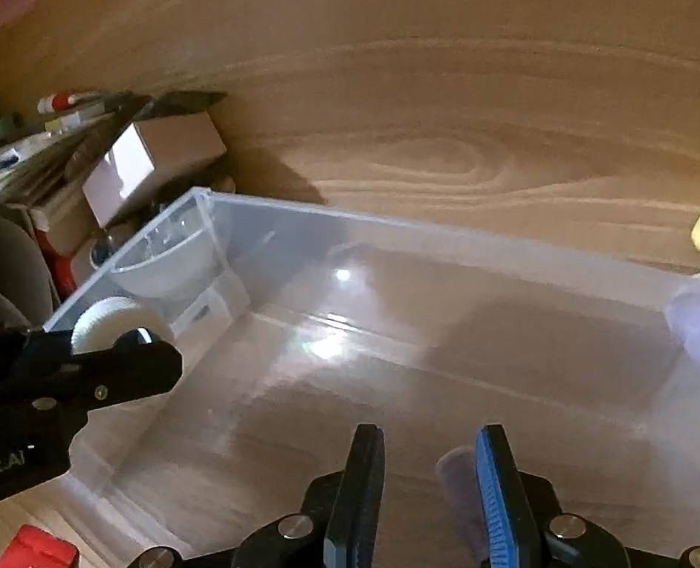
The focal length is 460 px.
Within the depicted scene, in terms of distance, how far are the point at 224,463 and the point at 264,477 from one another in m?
0.024

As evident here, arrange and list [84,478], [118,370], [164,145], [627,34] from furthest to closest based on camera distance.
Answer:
[164,145] > [84,478] > [627,34] > [118,370]

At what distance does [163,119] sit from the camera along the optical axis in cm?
25.5

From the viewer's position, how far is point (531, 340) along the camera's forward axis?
0.602 ft

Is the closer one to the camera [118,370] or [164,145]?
[118,370]

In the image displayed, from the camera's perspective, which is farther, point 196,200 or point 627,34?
point 196,200

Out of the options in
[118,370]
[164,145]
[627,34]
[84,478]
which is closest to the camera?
[118,370]

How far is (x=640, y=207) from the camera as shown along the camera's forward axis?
0.220 meters

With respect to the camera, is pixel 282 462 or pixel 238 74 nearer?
pixel 282 462

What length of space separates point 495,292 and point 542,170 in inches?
3.92

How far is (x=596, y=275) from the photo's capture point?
147 mm

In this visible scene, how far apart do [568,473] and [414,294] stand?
10.3cm

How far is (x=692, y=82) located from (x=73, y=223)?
1.240ft

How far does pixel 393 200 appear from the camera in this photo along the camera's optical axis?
0.284 meters

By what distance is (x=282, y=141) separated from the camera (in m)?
0.287

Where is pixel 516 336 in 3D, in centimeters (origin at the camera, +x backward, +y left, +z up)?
(-18.7, -7.1, -2.2)

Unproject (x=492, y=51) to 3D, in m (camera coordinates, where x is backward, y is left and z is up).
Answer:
(-0.204, -0.067, 0.120)

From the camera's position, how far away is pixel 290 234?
0.221 meters

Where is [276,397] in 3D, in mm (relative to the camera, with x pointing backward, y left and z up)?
(-222, 38, -55)

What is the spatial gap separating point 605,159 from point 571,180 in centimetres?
2.4

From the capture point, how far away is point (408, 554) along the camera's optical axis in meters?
0.150

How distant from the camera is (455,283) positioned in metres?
0.186

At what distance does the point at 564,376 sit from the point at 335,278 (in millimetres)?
118
